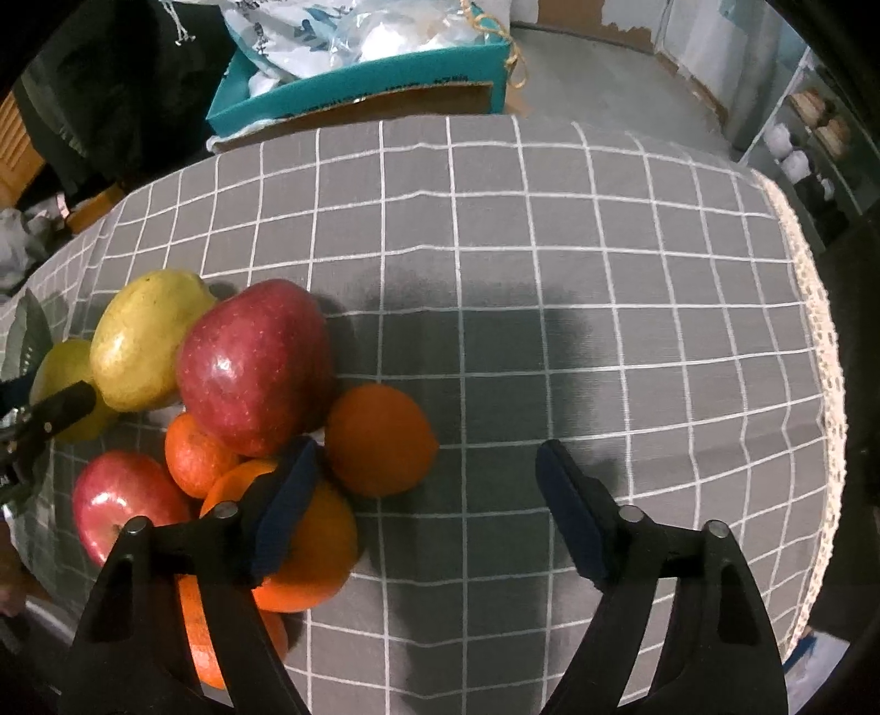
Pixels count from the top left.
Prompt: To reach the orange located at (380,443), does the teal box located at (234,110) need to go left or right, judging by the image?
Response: right

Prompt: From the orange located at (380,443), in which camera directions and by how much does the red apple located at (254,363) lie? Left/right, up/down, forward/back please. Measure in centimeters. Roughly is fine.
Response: left 4, up 3, back 2

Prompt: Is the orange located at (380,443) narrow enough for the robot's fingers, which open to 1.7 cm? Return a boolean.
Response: false

